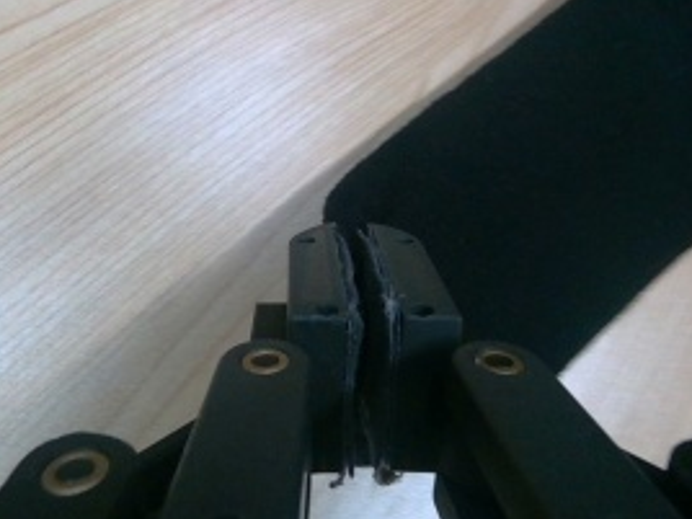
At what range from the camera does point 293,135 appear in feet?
0.503

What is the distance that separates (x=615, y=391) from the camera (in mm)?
155

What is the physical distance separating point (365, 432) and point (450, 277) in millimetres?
69

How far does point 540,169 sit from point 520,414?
0.384 feet

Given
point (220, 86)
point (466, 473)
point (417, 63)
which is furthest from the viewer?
point (417, 63)

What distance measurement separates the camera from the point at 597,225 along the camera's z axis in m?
0.169

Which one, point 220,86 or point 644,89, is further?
point 644,89

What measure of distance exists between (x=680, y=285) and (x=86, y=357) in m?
0.165

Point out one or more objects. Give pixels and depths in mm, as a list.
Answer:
- sock (631, 140): 179 mm

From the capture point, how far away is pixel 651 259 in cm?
17.1

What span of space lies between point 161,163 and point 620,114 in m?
0.140

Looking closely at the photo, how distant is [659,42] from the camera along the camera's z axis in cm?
19.6

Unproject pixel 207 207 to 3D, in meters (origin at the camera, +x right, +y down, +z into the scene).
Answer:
(-0.035, -0.013, 0.140)

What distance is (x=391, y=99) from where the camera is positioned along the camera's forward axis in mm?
166

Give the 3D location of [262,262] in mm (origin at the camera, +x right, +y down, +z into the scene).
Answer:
(-21, 1, 140)

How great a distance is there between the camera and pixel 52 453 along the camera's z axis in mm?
59

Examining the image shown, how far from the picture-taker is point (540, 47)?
0.185m

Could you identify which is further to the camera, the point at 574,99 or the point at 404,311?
the point at 574,99
